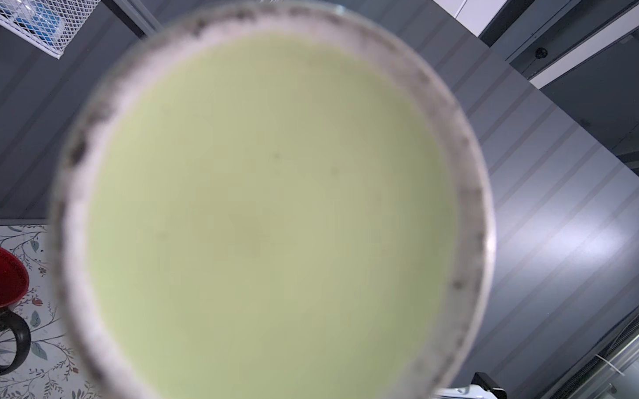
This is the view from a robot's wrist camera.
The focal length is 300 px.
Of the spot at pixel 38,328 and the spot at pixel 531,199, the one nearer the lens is the spot at pixel 38,328.
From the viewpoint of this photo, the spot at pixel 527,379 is 66.5 cm away.
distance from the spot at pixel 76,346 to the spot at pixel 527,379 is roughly 84.3 cm
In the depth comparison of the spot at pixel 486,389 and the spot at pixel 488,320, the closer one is the spot at pixel 486,389.
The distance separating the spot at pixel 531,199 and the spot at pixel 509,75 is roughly 25.0 cm.
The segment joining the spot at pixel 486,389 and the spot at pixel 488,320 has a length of 29.9 cm.
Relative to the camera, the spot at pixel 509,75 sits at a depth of 69.1 cm.
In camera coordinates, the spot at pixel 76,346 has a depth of 5.5 cm.
